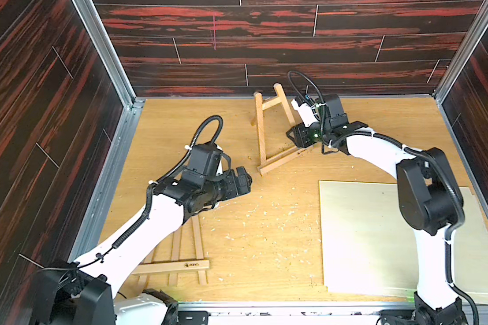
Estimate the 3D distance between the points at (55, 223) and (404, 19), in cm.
113.2
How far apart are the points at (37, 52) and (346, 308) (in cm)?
97.3
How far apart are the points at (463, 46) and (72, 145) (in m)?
1.24
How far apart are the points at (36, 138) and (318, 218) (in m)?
0.75
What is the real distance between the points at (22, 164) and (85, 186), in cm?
25.9
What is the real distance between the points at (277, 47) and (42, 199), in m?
0.77
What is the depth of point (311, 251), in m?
0.86
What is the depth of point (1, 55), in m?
0.67
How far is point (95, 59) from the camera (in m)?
1.04
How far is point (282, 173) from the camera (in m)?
1.02
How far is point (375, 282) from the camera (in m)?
0.82
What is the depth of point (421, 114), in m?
1.18
